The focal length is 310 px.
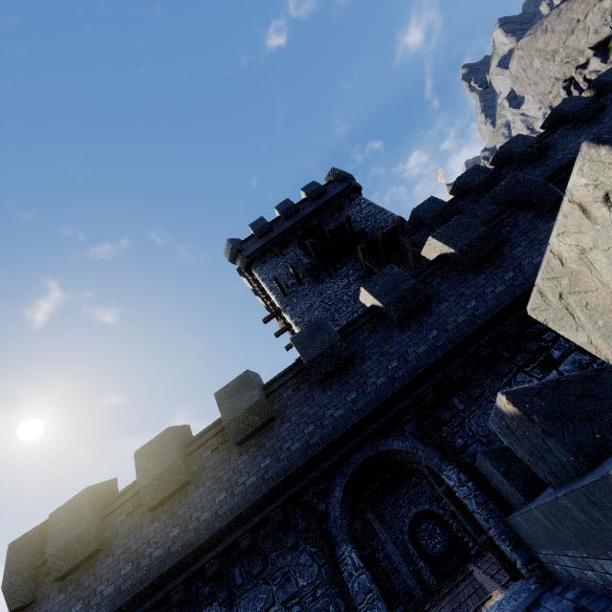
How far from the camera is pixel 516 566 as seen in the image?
20.7 ft

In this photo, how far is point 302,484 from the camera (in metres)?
7.90

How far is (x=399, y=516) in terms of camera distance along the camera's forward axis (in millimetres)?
21641

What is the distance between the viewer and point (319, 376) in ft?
29.9

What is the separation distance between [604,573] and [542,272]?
3949 millimetres

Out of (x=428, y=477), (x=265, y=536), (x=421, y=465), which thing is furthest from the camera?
(x=428, y=477)

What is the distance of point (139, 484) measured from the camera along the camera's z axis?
8.85 metres

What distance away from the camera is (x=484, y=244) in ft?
32.0

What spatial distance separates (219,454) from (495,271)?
10.1 meters

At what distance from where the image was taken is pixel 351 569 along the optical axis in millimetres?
6746

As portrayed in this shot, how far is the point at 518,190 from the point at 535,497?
985cm

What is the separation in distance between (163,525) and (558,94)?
11539cm

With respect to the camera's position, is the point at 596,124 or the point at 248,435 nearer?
the point at 248,435

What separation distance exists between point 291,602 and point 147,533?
172 inches

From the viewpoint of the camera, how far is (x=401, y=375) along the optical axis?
8.61m

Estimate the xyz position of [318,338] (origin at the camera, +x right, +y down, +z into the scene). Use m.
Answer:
(0.41, 1.01, 9.68)

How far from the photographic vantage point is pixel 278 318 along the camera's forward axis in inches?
1094

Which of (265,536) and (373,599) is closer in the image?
(373,599)

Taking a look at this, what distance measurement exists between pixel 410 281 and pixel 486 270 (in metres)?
2.37

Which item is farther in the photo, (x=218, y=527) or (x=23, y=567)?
(x=23, y=567)

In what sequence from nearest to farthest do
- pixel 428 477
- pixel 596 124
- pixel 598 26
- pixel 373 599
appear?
pixel 373 599 → pixel 596 124 → pixel 428 477 → pixel 598 26

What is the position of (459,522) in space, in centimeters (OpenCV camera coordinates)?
(1021, 1441, 2036)

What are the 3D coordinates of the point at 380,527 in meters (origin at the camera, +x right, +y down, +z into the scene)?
(4.70, 14.05, 19.42)
